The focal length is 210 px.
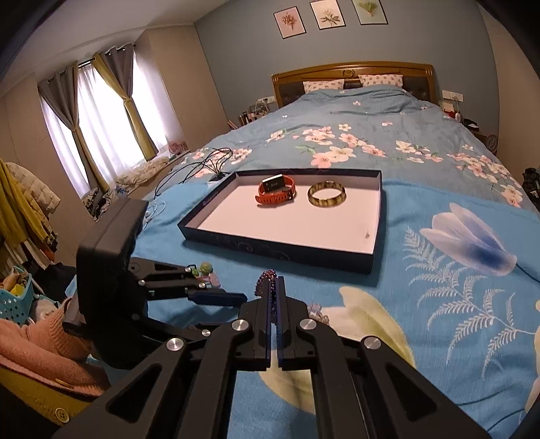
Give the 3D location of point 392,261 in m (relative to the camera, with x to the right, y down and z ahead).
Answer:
(0.135, 0.031, 0.201)

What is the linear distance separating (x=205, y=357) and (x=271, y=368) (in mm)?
122

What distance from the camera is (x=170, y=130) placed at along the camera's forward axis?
223.8 cm

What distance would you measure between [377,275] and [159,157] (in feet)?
8.892

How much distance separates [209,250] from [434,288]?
0.978 feet

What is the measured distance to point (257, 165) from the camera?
0.645 metres

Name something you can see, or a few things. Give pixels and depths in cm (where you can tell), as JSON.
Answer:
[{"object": "dark blue tray", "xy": [270, 251], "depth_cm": 24.7}, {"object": "amber bangle", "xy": [326, 195]}, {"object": "orange watch", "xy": [276, 191]}]

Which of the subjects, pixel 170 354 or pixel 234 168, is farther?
pixel 234 168

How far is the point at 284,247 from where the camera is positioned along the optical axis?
0.753 feet

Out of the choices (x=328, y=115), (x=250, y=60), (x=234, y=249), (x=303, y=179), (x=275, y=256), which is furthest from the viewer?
(x=250, y=60)

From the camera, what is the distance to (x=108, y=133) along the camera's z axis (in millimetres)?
1657

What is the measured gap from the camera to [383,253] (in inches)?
8.41

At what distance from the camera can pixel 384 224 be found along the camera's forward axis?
0.246 meters

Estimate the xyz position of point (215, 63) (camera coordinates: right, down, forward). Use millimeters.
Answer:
(-788, -2401, 2102)

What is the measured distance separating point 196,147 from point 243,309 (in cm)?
278.2

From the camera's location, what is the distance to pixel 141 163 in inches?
83.55

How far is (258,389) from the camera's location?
0.461 feet

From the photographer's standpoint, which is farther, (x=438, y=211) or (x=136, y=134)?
(x=136, y=134)
